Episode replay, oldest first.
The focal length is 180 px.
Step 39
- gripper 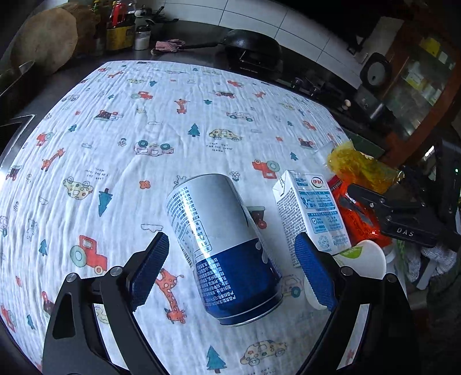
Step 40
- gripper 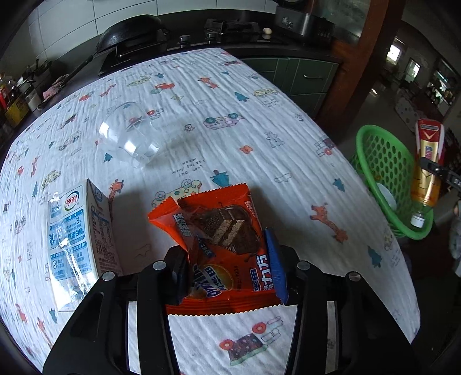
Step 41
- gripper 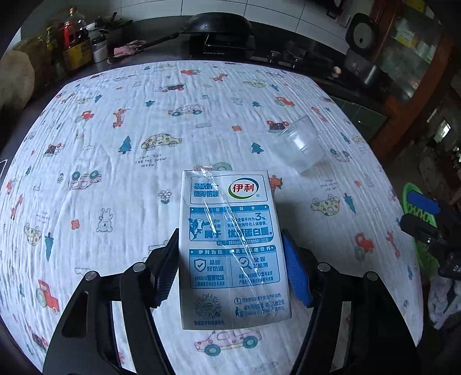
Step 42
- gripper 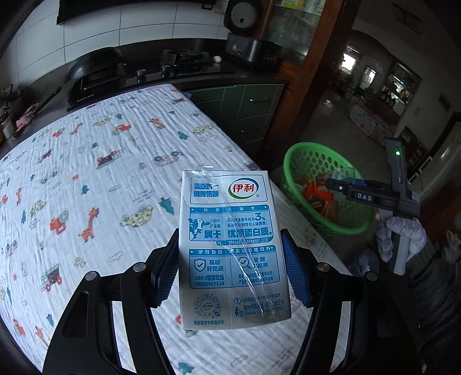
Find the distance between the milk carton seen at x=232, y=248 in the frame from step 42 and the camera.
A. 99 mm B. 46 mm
A. 99 mm
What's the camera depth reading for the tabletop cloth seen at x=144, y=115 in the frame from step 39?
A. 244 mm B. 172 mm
A. 244 mm
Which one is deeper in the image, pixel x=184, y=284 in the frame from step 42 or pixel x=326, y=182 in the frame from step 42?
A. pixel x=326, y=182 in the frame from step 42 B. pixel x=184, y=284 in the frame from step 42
A. pixel x=326, y=182 in the frame from step 42
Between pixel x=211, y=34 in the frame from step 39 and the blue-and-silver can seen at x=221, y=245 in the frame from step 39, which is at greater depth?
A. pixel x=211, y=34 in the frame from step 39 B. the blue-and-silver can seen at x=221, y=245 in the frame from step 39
A. pixel x=211, y=34 in the frame from step 39
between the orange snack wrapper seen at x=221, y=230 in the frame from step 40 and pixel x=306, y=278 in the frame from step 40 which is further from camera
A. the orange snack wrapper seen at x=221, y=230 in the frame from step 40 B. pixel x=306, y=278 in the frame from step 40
A. the orange snack wrapper seen at x=221, y=230 in the frame from step 40
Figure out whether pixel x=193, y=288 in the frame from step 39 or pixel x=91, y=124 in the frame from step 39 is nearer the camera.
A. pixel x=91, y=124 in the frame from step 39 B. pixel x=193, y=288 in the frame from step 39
B. pixel x=193, y=288 in the frame from step 39
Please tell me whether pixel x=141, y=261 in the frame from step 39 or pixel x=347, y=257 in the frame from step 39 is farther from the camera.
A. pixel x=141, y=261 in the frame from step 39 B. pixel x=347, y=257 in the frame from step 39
B. pixel x=347, y=257 in the frame from step 39
